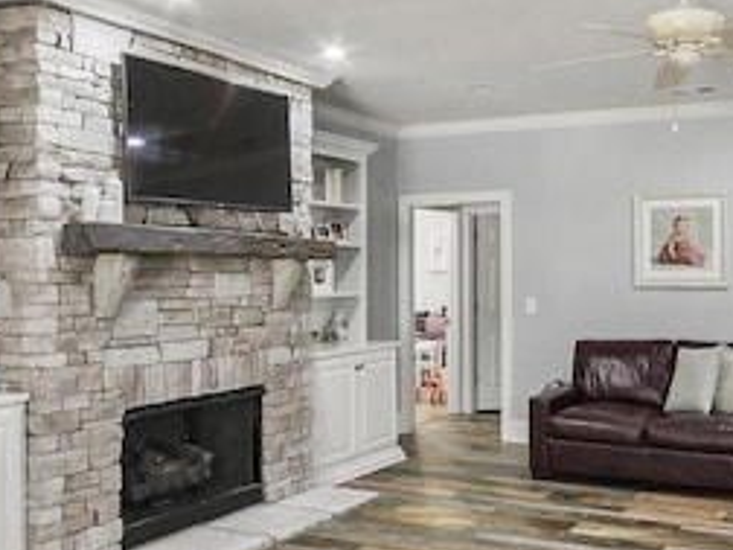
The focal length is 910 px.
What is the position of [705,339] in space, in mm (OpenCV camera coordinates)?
(2509, 475, 6406)

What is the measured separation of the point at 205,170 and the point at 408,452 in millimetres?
2994

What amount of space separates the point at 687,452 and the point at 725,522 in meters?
0.66

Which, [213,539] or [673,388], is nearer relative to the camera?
[213,539]

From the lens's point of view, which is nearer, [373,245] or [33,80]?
[33,80]

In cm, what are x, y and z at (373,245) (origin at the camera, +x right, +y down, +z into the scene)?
(10, -25, 754)

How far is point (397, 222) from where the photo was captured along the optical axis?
7825 millimetres

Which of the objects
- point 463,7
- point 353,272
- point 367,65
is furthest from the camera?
point 353,272

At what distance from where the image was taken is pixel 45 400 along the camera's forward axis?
14.0 feet

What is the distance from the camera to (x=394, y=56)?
527cm

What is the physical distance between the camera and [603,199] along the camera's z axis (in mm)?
6822

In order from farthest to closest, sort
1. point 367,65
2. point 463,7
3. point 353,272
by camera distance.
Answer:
point 353,272, point 367,65, point 463,7

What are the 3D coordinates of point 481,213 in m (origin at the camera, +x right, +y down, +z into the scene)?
(1.14, -0.60, 8.69)

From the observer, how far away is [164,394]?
4841mm

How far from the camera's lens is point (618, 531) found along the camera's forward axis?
476 cm

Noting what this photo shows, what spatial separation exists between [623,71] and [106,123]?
2959mm

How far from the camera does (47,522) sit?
4.30 meters

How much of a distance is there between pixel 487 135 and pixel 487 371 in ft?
8.29

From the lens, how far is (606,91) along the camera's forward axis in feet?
19.8

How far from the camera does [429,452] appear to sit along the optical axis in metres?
6.97

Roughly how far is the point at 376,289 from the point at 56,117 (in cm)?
358

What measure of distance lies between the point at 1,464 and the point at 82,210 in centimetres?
114
